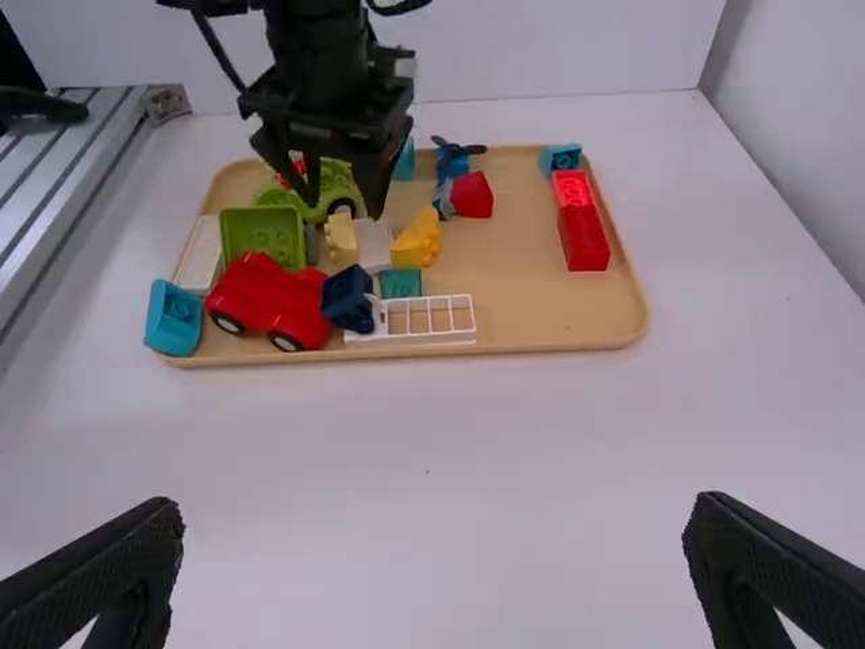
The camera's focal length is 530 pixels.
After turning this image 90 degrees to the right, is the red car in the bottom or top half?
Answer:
Top.
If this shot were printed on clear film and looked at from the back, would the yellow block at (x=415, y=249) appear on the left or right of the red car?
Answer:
Left.
